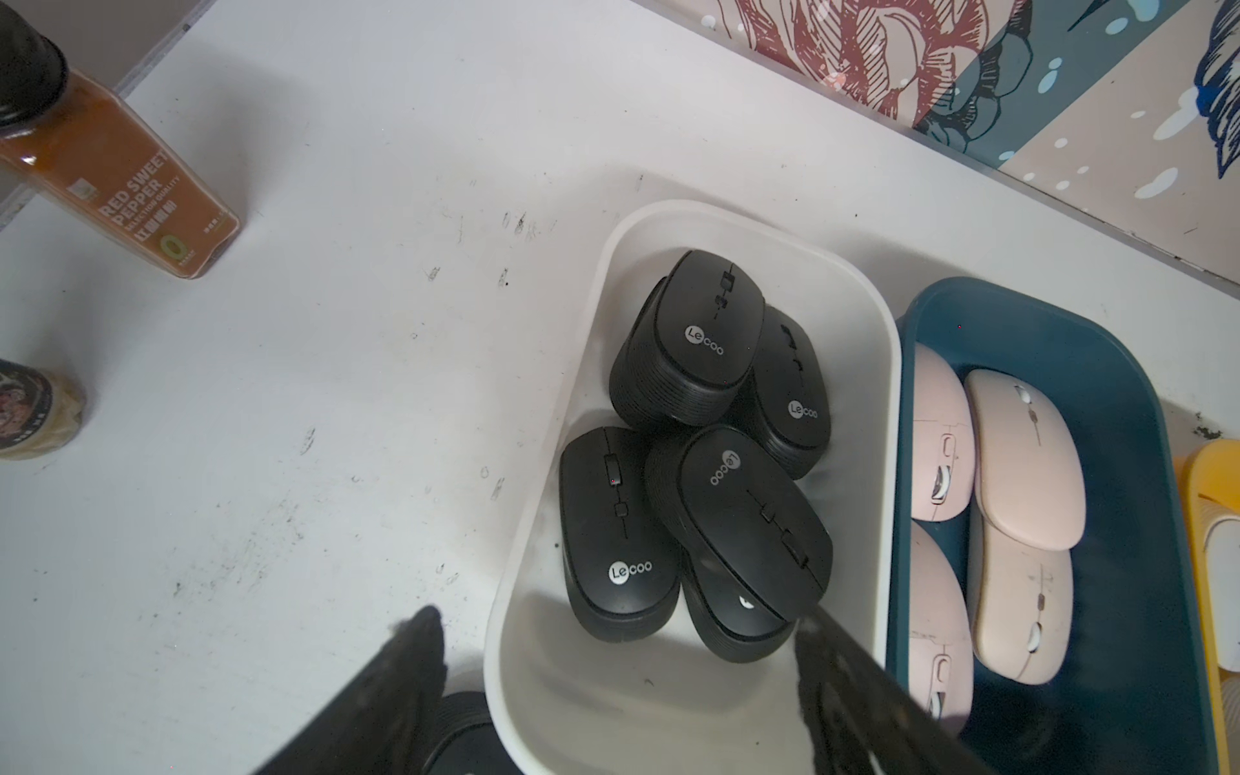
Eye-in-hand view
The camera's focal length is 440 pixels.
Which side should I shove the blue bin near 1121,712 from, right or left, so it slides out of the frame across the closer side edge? Left.
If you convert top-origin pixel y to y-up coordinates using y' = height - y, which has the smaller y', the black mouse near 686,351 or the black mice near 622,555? The black mice.
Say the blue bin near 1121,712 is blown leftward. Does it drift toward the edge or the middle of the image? The middle.
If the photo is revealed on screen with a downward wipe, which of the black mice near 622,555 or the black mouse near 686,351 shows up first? The black mouse.
